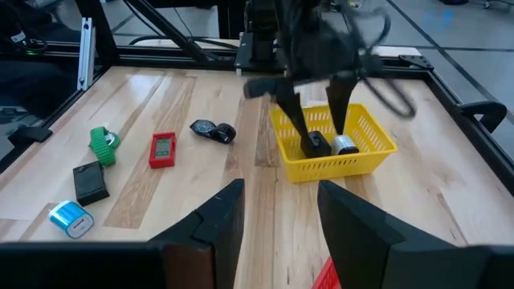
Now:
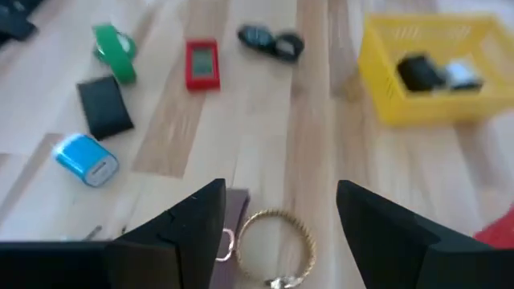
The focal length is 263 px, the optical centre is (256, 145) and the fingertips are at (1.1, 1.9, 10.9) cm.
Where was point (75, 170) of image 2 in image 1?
[61, 225]
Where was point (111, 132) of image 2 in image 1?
[92, 200]
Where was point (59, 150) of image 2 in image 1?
[52, 212]
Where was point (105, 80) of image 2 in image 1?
[93, 164]
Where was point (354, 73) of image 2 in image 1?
[275, 147]
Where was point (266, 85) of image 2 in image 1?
[208, 160]
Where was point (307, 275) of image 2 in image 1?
out of view
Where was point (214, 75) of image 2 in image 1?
[170, 155]
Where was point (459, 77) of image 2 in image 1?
[341, 144]
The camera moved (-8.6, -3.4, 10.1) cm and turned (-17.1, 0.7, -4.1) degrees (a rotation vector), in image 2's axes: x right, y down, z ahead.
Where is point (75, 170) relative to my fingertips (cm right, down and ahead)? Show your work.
Same point in image 1: (61, 225)
Lens distortion: small
Without the rotation = (61, 225) rotated by (17.1, -0.7, 4.1) degrees = (61, 131)
Parallax in y = 131 - 170 = -39 px
Pixels from centre = 131 - 145 = -14 px
Depth = (focal length * move down - pixels from centre * move ahead) / parallax = (263 * (-3.4) - (-14) * 10.1) / (-39) = (-894.2 - (-141.4)) / (-39) = -752.8 / (-39) = 19.3 cm
Right of the camera = (x - centre x) * depth / focal length = (75 - 256) * 19.3 / 263 = -13.3 cm
Down from the camera = (y - centre y) * depth / focal length = (170 - 145) * 19.3 / 263 = 1.8 cm
From the fingertips = (right, down, depth) - fingertips = (-13.3, 1.8, 19.3) - (1.1, 1.9, 10.9) = (-14.4, -0.1, 8.4) cm
If I closed now, would that point be between the fingertips? no
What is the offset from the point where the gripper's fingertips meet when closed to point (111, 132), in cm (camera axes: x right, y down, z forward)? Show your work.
Same point in image 1: (92, 200)
Lens distortion: small, but the point shifts too little to triangulate reliably
Depth by eye ≈ 23.7 cm
Right of the camera = (x - centre x) * depth / focal length = (111 - 256) * 23.7 / 263 = -13.1 cm
Down from the camera = (y - centre y) * depth / focal length = (132 - 145) * 23.7 / 263 = -1.2 cm
From the fingertips = (right, down, depth) - fingertips = (-13.1, -1.2, 23.7) - (1.1, 1.9, 10.9) = (-14.2, -3.1, 12.8) cm
If I closed now, would that point be between the fingertips? no
